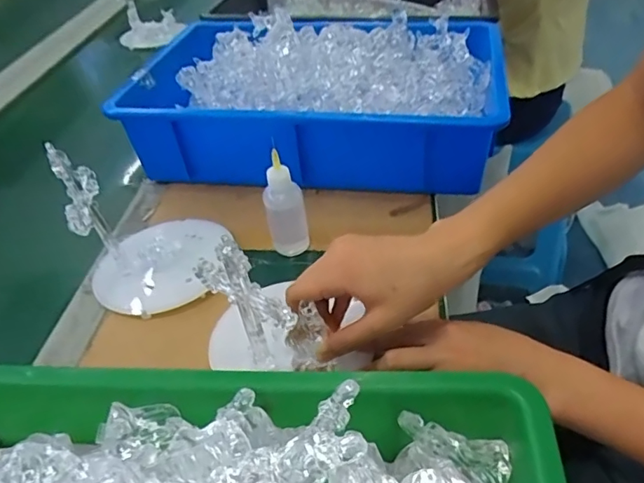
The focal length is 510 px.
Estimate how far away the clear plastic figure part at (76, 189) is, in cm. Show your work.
Edge pixels: (46, 142), (115, 249)
Real span ≈ 10.5 cm
Span in pixels = √((115 - 46)² + (249 - 142)²) = 127 px
Distance = focal length · real span / span in pixels = 510 · 10.5 / 127 = 42.2 cm
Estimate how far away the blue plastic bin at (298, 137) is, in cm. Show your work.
Edge pixels: (102, 106), (508, 106)
Real span ≈ 48.0 cm
Span in pixels = 508 - 102 = 406 px
Distance = focal length · real span / span in pixels = 510 · 48.0 / 406 = 60.3 cm
